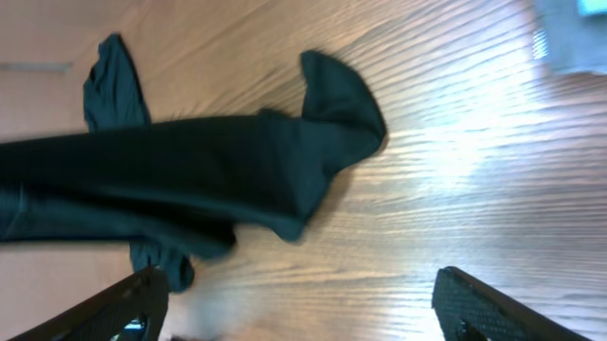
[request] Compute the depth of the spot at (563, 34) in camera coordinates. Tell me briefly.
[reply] In camera coordinates, the spot at (563, 34) has a depth of 7.2 in.
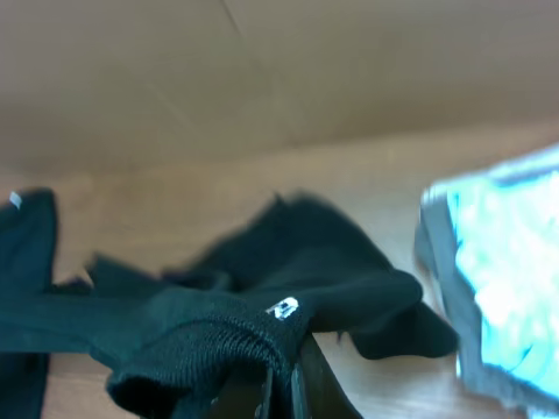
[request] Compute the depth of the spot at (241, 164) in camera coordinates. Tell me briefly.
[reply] In camera coordinates, the spot at (241, 164) has a depth of 26.1 in.
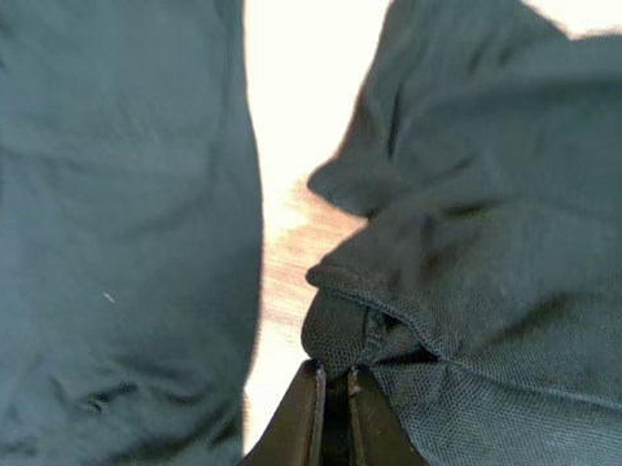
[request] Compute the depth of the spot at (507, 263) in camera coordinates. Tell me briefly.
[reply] In camera coordinates, the spot at (507, 263) has a depth of 9.2 in.
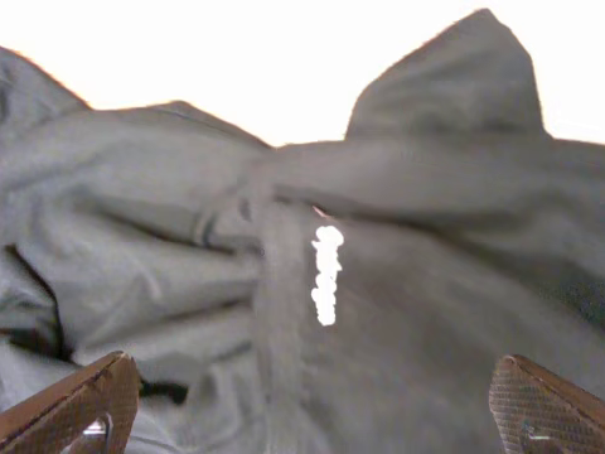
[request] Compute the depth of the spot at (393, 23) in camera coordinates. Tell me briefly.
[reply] In camera coordinates, the spot at (393, 23) has a depth of 8.4 in.
